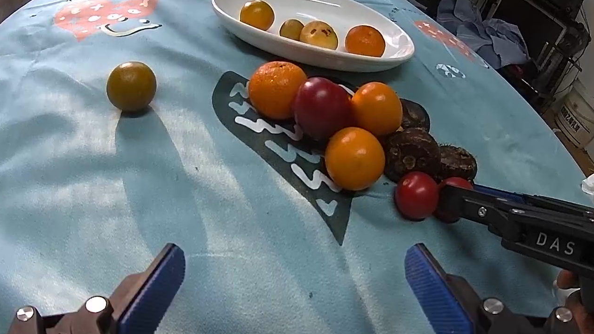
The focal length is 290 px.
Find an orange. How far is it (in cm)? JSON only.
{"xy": [354, 154], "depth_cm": 16.5}
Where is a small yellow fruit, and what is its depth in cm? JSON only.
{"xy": [318, 34], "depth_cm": 25.4}
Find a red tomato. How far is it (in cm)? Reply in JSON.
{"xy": [416, 192], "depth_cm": 16.7}
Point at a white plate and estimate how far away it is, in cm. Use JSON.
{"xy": [292, 0], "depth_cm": 38.7}
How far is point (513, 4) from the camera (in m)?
1.01
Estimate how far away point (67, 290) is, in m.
0.10
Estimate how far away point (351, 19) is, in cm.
39.1
